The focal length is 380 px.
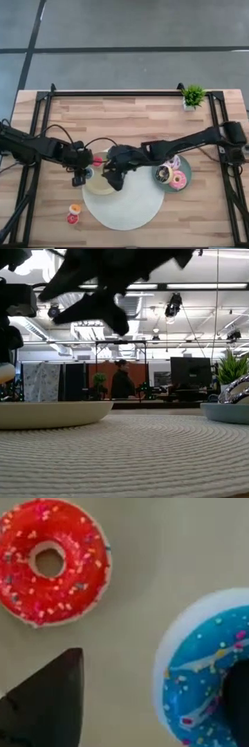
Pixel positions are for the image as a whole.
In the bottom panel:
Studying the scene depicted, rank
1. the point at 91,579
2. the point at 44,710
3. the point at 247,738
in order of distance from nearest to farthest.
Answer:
the point at 44,710
the point at 247,738
the point at 91,579

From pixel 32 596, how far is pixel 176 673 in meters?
0.07

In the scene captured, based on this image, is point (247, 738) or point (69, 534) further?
point (69, 534)

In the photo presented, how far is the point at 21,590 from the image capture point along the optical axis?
0.14 m

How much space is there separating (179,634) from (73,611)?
5.9 centimetres

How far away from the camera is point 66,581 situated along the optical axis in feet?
0.47

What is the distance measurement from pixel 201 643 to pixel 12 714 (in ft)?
0.15

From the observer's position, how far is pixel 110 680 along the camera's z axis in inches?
6.27

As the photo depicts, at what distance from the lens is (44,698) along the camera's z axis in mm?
75

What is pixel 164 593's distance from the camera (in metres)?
0.17

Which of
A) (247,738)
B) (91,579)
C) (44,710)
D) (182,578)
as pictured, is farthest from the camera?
(182,578)

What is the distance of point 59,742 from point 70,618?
2.99 inches

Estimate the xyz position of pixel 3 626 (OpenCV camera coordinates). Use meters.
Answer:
(-0.047, 0.001, 0.148)

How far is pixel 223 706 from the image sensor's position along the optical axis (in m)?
0.10

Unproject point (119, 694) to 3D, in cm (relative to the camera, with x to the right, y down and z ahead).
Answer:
(-0.2, 2.9, 15.8)

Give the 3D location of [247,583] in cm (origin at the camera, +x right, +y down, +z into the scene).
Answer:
(5.5, -1.7, 16.9)

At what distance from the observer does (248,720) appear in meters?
0.09

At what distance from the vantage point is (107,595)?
16.3 cm

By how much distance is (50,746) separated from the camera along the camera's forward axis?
69 mm

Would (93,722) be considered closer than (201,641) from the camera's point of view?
No

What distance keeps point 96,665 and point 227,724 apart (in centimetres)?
6.8

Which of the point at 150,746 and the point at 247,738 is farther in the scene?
the point at 150,746
